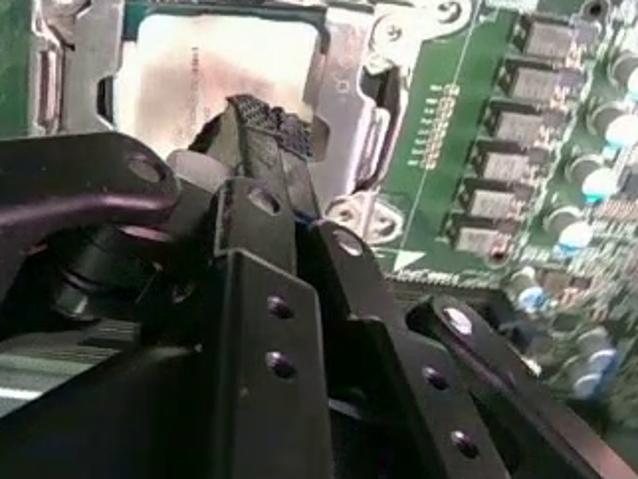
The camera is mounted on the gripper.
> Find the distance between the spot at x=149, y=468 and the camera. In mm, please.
Looks like 71 millimetres.
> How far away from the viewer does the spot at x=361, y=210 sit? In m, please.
I'd say 0.195 metres.
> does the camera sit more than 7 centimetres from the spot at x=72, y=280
yes
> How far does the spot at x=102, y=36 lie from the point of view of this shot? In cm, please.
Close to 15.9 centimetres.
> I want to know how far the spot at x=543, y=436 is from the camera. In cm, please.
10.7 centimetres.
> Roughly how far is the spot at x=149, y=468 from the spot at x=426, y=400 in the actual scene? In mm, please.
Around 35 millimetres, point to point.
